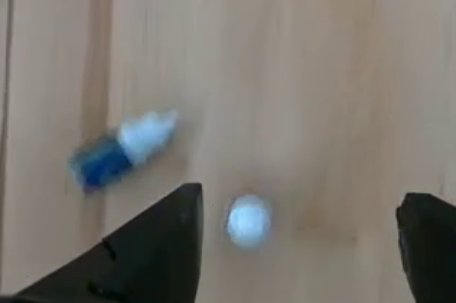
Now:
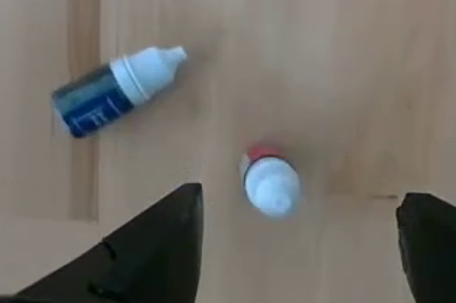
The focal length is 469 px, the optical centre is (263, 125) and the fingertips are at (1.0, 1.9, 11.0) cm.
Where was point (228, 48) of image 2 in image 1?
[210, 118]
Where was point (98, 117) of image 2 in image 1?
[105, 175]
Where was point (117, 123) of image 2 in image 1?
[119, 181]
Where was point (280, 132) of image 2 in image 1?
[254, 184]
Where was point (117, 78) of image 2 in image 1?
[122, 142]
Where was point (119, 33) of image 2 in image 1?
[124, 110]
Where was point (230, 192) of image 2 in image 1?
[215, 236]
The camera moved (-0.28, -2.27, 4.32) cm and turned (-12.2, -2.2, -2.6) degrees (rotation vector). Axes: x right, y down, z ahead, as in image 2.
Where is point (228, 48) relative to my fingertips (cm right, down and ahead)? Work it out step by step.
Same point in image 1: (210, 118)
Lens distortion: small
Without the rotation = (210, 118) rotated by (12.2, 2.2, 2.6) degrees = (230, 14)
Shift in y = 14 − 48 = -34 px
Pixels from centre = 14 − 125 = -111 px
Depth = (focal length × move down − pixels from centre × move ahead) ÷ shift = (469 × (-2.27) − (-111) × 4.32) ÷ (-34) = (-1064.63 − (-479.52)) ÷ (-34) = -585.11 ÷ (-34) = 17.2 cm
Right of the camera = (x − centre x) × depth ÷ focal length = (228 − 263) × 17.2 ÷ 469 = -1.3 cm
Down from the camera = (y − centre y) × depth ÷ focal length = (48 − 125) × 17.2 ÷ 469 = -2.8 cm
From the fingertips = (right, down, depth) − fingertips = (-1.3, -2.8, 17.2) − (1.0, 1.9, 11.0) = (-2.3, -4.7, 6.2) cm
If I closed now, would that point be between the fingertips? no
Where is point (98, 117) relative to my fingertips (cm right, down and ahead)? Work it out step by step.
Same point in image 1: (105, 175)
Lens distortion: small
Without the rotation = (105, 175) rotated by (12.2, 2.2, 2.6) degrees = (125, 68)
Shift in y = 68 − 117 = -49 px
Pixels from centre = 68 − 125 = -57 px
Depth = (focal length × move down − pixels from centre × move ahead) ÷ shift = (469 × (-2.27) − (-57) × 4.32) ÷ (-49) = (-1064.63 − (-246.24)) ÷ (-49) = -818.39 ÷ (-49) = 16.7 cm
Right of the camera = (x − centre x) × depth ÷ focal length = (98 − 263) × 16.7 ÷ 469 = -5.9 cm
Down from the camera = (y − centre y) × depth ÷ focal length = (117 − 125) × 16.7 ÷ 469 = -0.3 cm
From the fingertips = (right, down, depth) − fingertips = (-5.9, -0.3, 16.7) − (1.0, 1.9, 11.0) = (-6.9, -2.2, 5.7) cm
If I closed now, would that point be between the fingertips? no
